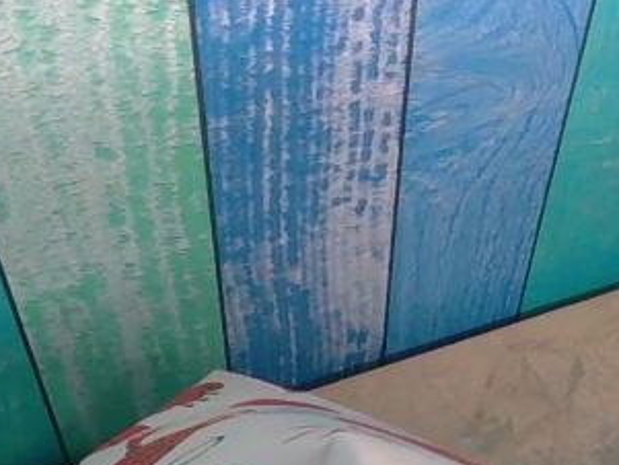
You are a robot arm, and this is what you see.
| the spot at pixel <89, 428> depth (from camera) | 16 in |
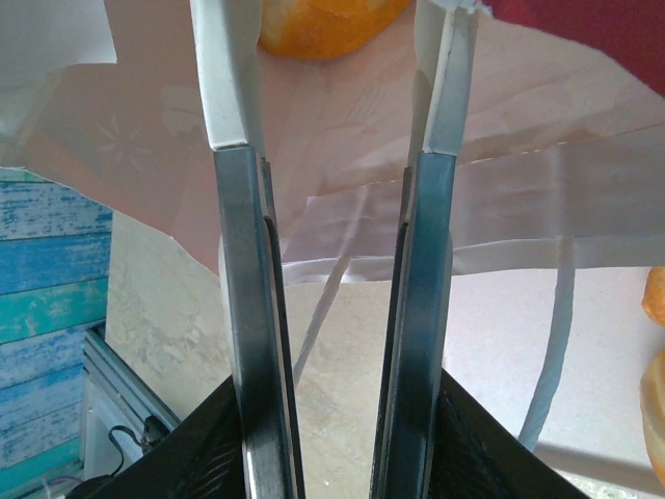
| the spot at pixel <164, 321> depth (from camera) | 21 in |
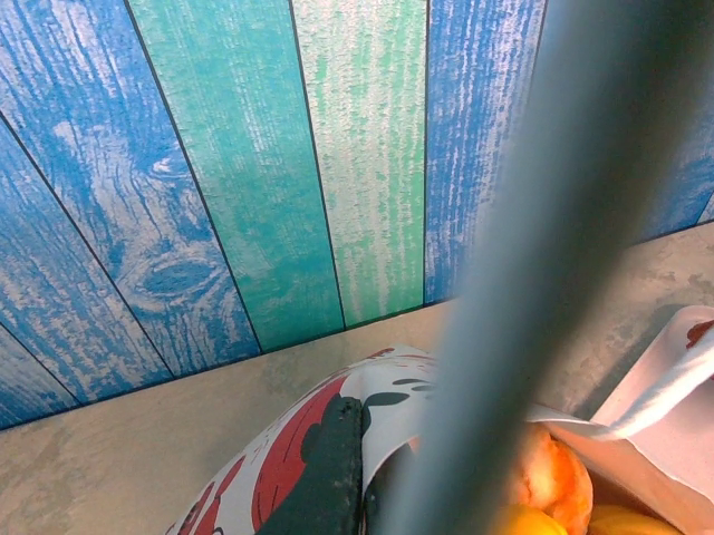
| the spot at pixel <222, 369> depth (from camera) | 17 in |
